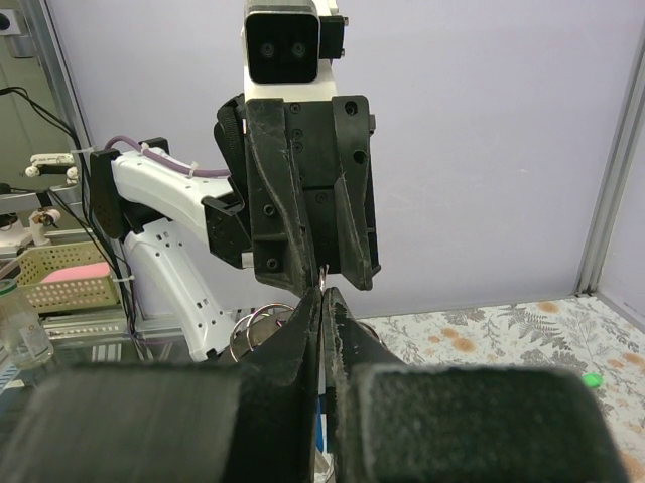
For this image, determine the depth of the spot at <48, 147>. 2.046 metres
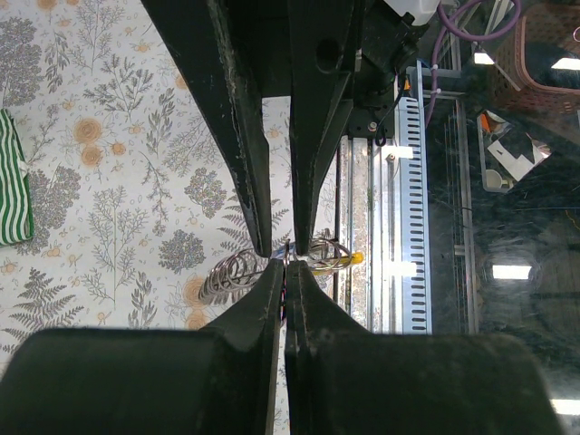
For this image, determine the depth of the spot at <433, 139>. 0.537 metres
